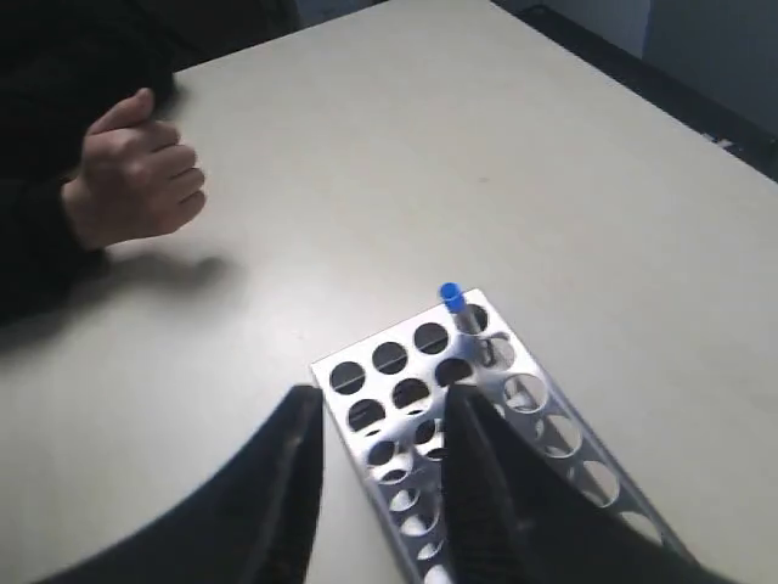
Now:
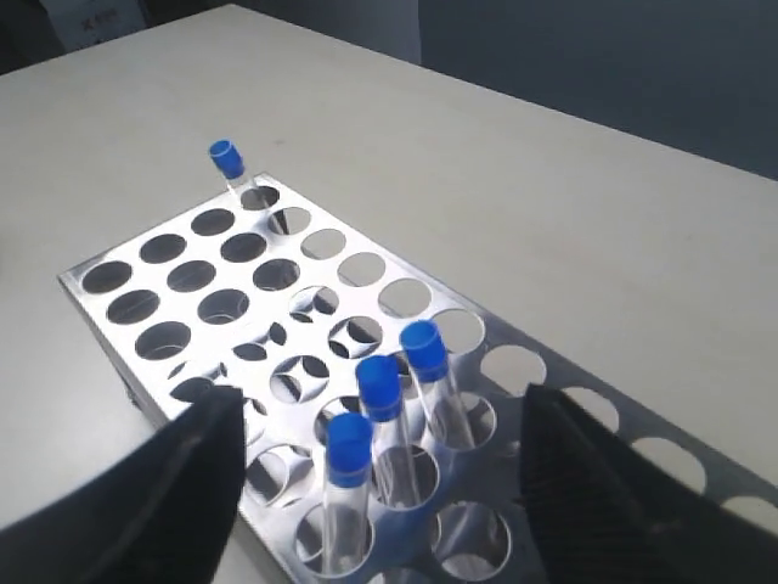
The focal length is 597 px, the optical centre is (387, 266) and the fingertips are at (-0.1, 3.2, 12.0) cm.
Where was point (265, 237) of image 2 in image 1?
[473, 367]
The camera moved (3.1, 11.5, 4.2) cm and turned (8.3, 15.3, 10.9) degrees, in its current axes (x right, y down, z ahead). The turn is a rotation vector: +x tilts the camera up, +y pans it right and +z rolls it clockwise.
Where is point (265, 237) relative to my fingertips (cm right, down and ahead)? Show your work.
Match in image 1: (473, 367)
Lens distortion: small
Corrected for the turn = (473, 367) rotated by (-8.3, -15.3, -10.9) degrees = (340, 454)
Shift in y = 454 - 237 = 217 px
Pixels from centre = 454 - 266 = 188 px
Depth = (focal length × move down - pixels from centre × move ahead) / shift = (597 × 11.5 - 188 × 4.2) / 217 = (6865.5 - 789.6) / 217 = 6075.9 / 217 = 28.0 cm
Right of the camera = (x - centre x) × depth / focal length = (265 - 387) × 28.0 / 597 = -5.7 cm
Down from the camera = (y - centre y) × depth / focal length = (237 - 266) × 28.0 / 597 = -1.4 cm
Offset = (right, down, depth) - fingertips = (-5.7, -1.4, 28.0) - (-0.1, 3.2, 12.0) = (-5.6, -4.6, 16.0) cm
Between the fingers? no
